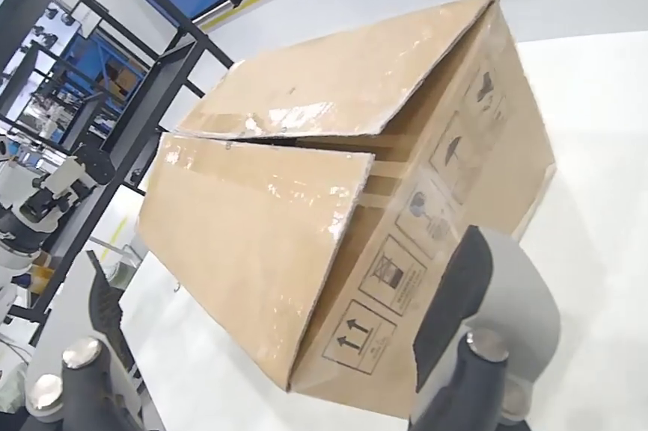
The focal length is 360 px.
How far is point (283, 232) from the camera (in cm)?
20.3
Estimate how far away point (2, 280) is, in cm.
43.7
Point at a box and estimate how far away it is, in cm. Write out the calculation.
Location: (313, 197)
Opposite edges: (241, 347), (453, 3)
Size in pixels = √((453 - 241)² + (347 - 3)²) = 404 px
Actual size ≈ 23.7 cm
Distance = focal length × actual size / size in pixels = 360 × 23.7 / 404 = 21.1 cm
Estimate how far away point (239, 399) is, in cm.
40.5
